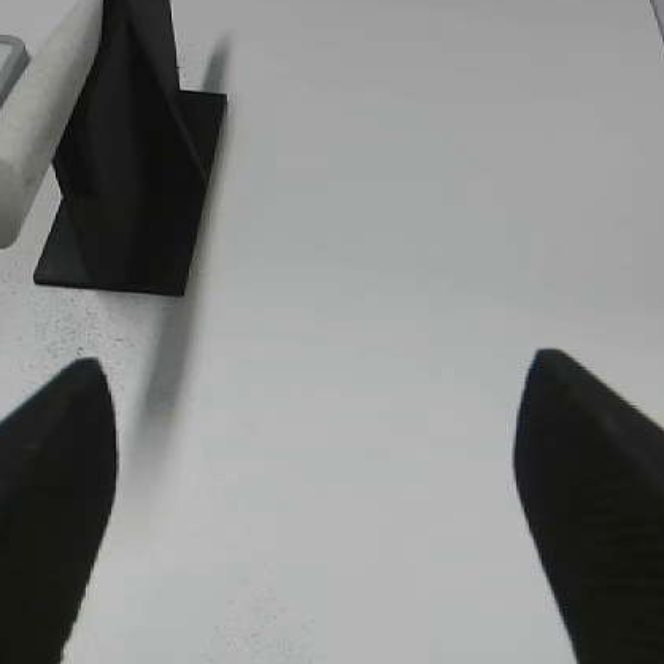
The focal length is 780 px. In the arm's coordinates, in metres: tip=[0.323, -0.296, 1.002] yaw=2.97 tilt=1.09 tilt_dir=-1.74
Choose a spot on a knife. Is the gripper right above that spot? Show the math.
Knife: at (34, 124)
Where the gripper would land: below the image
Offset right in the image ~ -0.097 m
Offset up in the image ~ 0.150 m
Image right, in the arm's axes = (cos(yaw), sin(yaw)) = (cos(2.97), sin(2.97)) = (-0.985, 0.171)
Image up, in the arm's axes = (-sin(yaw), cos(yaw)) = (-0.171, -0.985)
Move = offset right * image right + offset up * image up = -0.097 * (-0.985, 0.171) + 0.150 * (-0.171, -0.985) = (0.070, -0.164) m
New position = tip + move = (0.323, -0.296) + (0.070, -0.164) = (0.393, -0.460) m
Distance to move = sqrt(0.070**2 + (-0.164)**2) = 0.178 m
Lined up (within 0.02 m)? 0.178 >= 0.02, so no
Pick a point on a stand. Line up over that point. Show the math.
Stand: at (145, 158)
Where the gripper would land: below the image
Offset right in the image ~ -0.088 m
Offset up in the image ~ 0.239 m
Image right, in the arm's axes = (cos(yaw), sin(yaw)) = (cos(2.97), sin(2.97)) = (-0.985, 0.171)
Image up, in the arm's axes = (-sin(yaw), cos(yaw)) = (-0.171, -0.985)
Move = offset right * image right + offset up * image up = -0.088 * (-0.985, 0.171) + 0.239 * (-0.171, -0.985) = (0.046, -0.250) m
New position = tip + move = (0.323, -0.296) + (0.046, -0.250) = (0.369, -0.546) m
Distance to move = sqrt(0.046**2 + (-0.250)**2) = 0.254 m
Already lined up (within 0.02 m)? 0.254 >= 0.02, so no
